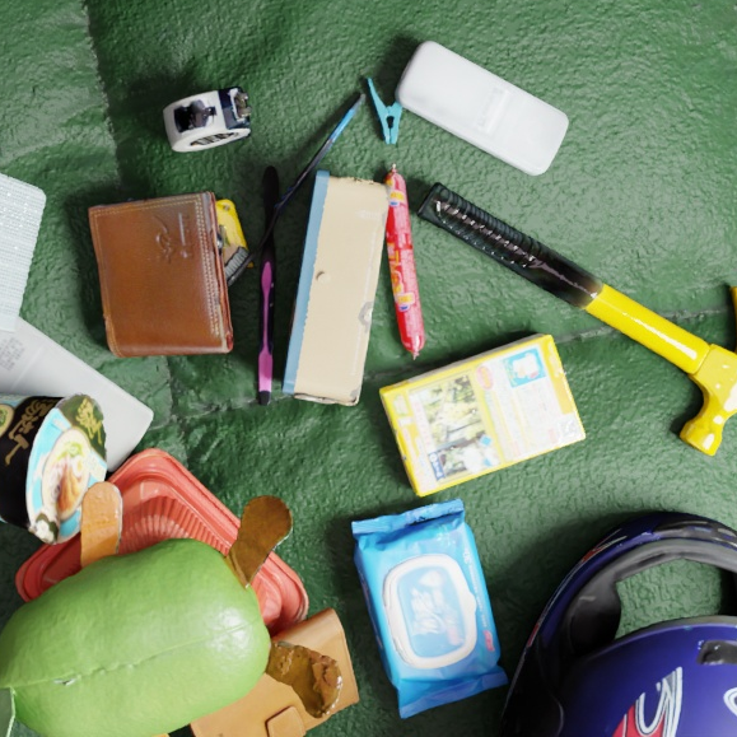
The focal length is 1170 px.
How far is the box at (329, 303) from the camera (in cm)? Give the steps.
Endpoints: (355, 178), (320, 402)
True span ≈ 17.2 cm
Span in pixels = √((355 - 320)² + (402 - 178)²) = 227 px
Distance from the camera = focal length · true span / span in pixels = 1170 · 17.2 / 227 = 88.7 cm
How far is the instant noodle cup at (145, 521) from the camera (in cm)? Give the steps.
Endpoints: (16, 571), (307, 609)
True span ≈ 22.2 cm
Span in pixels = √((307 - 16)² + (609 - 571)²) = 293 px
Distance from the camera = focal length · true span / span in pixels = 1170 · 22.2 / 293 = 88.6 cm
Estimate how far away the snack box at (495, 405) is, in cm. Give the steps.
Endpoints: (397, 444), (568, 384)
True span ≈ 14.2 cm
Span in pixels = √((568 - 397)² + (444 - 384)²) = 181 px
Distance from the camera = focal length · true span / span in pixels = 1170 · 14.2 / 181 = 91.8 cm
